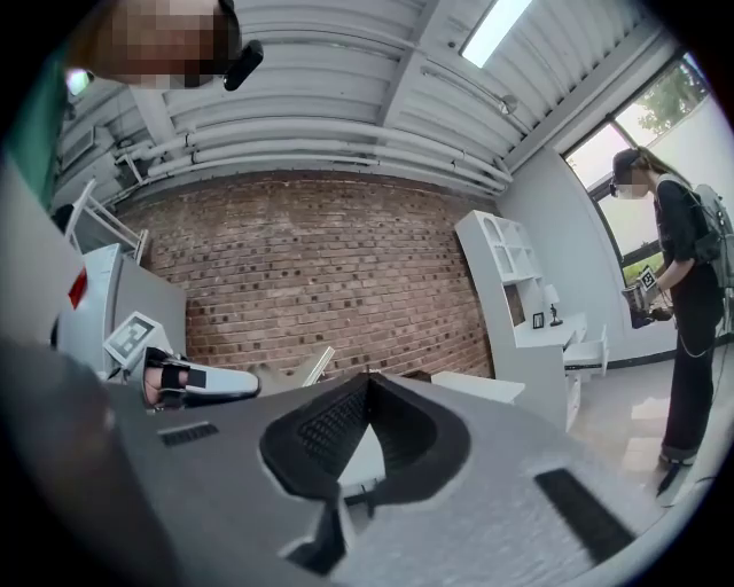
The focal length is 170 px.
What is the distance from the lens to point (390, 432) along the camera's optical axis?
0.08 m

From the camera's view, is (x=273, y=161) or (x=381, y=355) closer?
(x=381, y=355)

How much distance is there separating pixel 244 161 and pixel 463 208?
7.254ft

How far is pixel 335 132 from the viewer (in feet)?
3.60

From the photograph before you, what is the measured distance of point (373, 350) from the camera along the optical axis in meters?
1.04

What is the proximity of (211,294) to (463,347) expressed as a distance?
1.82 metres

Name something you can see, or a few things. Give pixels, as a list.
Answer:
- panel [315,367]

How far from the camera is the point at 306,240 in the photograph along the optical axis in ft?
3.68

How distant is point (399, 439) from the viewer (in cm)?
7.4

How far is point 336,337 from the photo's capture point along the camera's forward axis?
1004 millimetres

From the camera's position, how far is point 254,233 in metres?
1.03

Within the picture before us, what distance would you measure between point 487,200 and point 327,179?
7.312 feet

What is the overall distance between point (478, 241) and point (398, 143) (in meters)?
1.10

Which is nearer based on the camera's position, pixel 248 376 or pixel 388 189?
pixel 248 376

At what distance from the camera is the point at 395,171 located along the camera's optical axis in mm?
1545

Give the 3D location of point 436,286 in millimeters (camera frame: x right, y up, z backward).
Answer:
(536, 31, -1316)

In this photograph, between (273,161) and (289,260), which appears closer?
(289,260)

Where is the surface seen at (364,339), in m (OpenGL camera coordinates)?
(-0.029, -0.311, -1.048)
